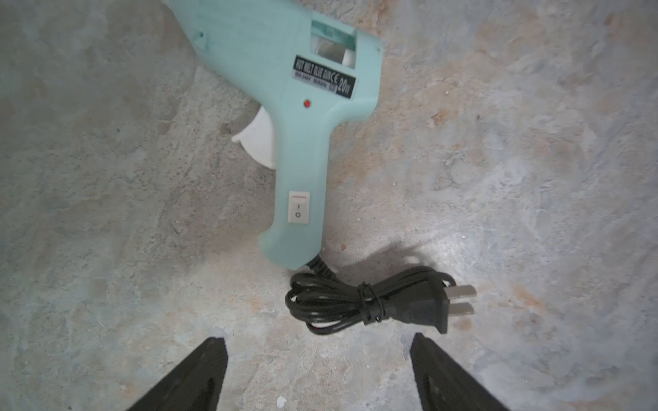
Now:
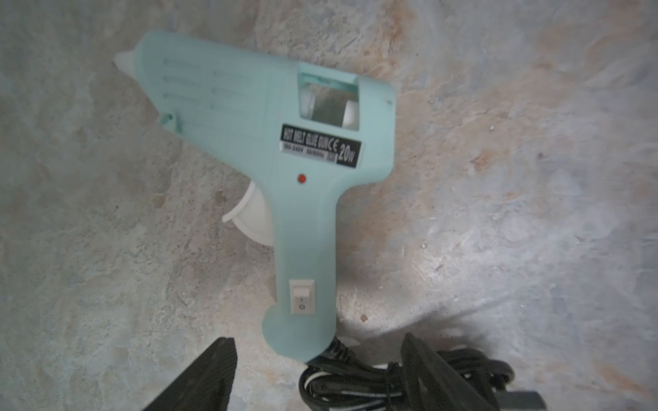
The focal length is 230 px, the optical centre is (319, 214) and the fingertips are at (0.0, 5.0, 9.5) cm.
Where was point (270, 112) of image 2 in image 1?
[286, 44]
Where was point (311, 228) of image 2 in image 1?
[310, 147]
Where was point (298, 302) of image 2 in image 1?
[295, 210]
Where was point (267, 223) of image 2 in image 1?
[271, 145]
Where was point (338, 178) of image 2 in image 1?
[336, 106]
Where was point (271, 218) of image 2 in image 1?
[277, 138]
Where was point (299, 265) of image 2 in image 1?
[298, 180]
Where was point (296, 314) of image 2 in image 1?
[292, 222]
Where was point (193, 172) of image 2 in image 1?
[201, 103]
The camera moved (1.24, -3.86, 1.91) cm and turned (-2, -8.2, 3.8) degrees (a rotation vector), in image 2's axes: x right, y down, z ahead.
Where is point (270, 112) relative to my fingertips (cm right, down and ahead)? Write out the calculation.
Match in image 1: (286, 44)
Lens distortion: small, but non-square pixels can throw off triangulation
Estimated depth ≈ 8.2 cm
Right of the camera ≈ -1.8 cm
Down from the camera ≈ -3.4 cm
Offset = (right, down, depth) − fingertips = (-1.8, -3.4, 8.2) − (0.0, 5.0, 9.5) = (-1.8, -8.4, -1.3) cm
Between the fingers? no
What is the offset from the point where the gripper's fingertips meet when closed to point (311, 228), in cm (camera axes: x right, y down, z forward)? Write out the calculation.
Match in image 1: (310, 147)
Lens distortion: small
Corrected for the turn = (310, 147) rotated by (2, 8.2, -3.8) degrees = (338, 138)
Shift in y = 138 − 228 = -90 px
Pixels from centre = 138 − 214 = -76 px
Depth = (focal length × move down − pixels from centre × move ahead) ÷ shift = (230 × (-3.86) − (-76) × 1.91) ÷ (-90) = (-887.8 − (-145.16)) ÷ (-90) = -742.64 ÷ (-90) = 8.3 cm
Right of the camera = (x − centre x) × depth ÷ focal length = (311 − 319) × 8.3 ÷ 230 = -0.3 cm
Down from the camera = (y − centre y) × depth ÷ focal length = (228 − 214) × 8.3 ÷ 230 = 0.5 cm
Offset = (right, down, depth) − fingertips = (-0.3, 0.5, 8.3) − (0.0, 5.0, 9.5) = (-0.3, -4.5, -1.2) cm
Between the fingers? no
